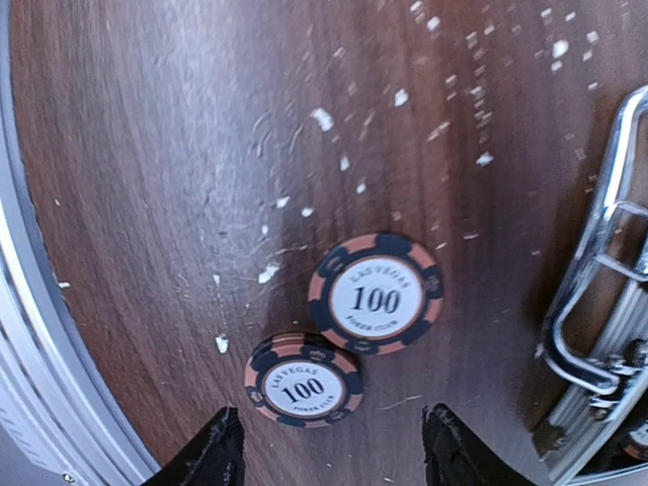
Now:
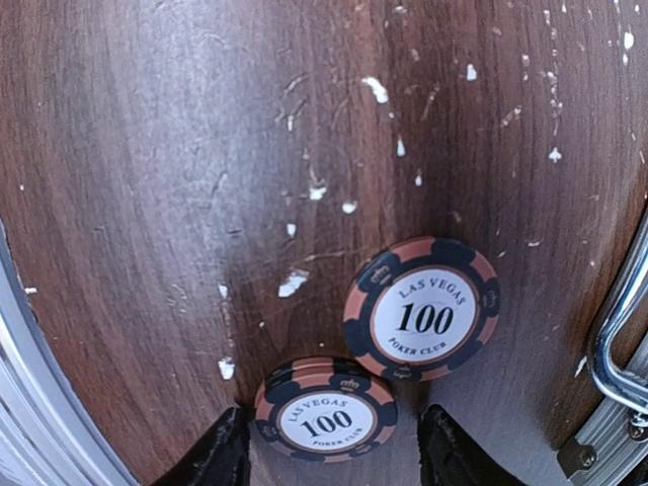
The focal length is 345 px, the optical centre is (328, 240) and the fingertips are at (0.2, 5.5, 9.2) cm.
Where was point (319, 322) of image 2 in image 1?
[291, 303]
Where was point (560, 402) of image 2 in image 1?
[524, 383]
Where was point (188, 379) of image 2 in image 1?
[192, 353]
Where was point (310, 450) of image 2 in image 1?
[291, 414]
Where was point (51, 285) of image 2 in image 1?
[81, 279]
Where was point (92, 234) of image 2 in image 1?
[115, 237]
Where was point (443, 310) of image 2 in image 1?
[390, 293]
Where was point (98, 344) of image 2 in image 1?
[120, 327]
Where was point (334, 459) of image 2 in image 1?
[313, 424]
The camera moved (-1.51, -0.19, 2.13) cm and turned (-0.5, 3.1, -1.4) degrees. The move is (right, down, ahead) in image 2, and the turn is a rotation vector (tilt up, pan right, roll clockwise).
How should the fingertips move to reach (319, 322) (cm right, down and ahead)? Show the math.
Same point in image 1: (291, 303)
Lens distortion: small
Corrected for the turn = (291, 303) rotated by (0.5, -3.1, 1.4) degrees = (271, 299)
Shift in x = 271 - 319 = -48 px
Pixels from centre = 271 - 328 = -57 px
Depth = (focal length · move right - pixels from centre · move ahead) / shift = (345 · (-1.51) - (-57) · 2.13) / (-48) = (-520.95 - (-121.41)) / (-48) = -399.54 / (-48) = 8.3 cm
Right of the camera = (x - centre x) · depth / focal length = (319 - 328) · 8.3 / 345 = -0.2 cm
Down from the camera = (y - centre y) · depth / focal length = (322 - 240) · 8.3 / 345 = 2.0 cm
Offset = (right, down, depth) - fingertips = (-0.2, 2.0, 8.3) - (0.2, 5.5, 9.2) = (-0.4, -3.5, -0.9) cm
Between the fingers? no
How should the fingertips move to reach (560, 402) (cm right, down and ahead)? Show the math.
Same point in image 1: (524, 383)
Lens distortion: too large to triangulate
Estimated depth ≈ 9.8 cm
Right of the camera ≈ 8.6 cm
Down from the camera ≈ 6.0 cm
Offset = (right, down, depth) - fingertips = (8.6, 6.0, 9.8) - (0.2, 5.5, 9.2) = (8.4, 0.5, 0.6) cm
Between the fingers? no
